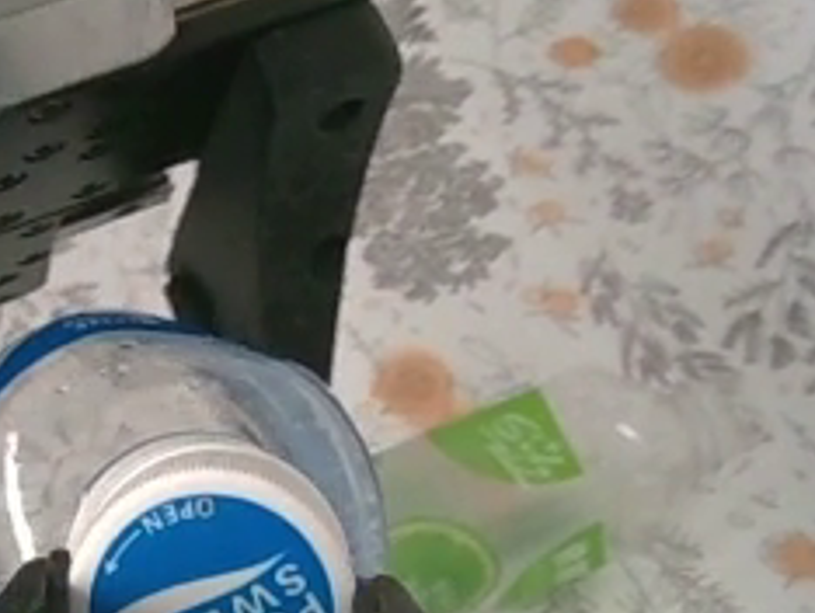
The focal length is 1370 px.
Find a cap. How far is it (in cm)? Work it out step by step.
Pixel: (210, 565)
Endpoints: (71, 595), (350, 595)
Apparent size = 350 - 71 = 279 px
Physical size ≈ 2.8 cm
Distance from the camera = focal length · physical size / apparent size = 1370 · 2.8 / 279 = 13.7 cm
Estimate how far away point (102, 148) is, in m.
0.211
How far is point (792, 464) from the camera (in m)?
0.484
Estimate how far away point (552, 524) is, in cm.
43.9
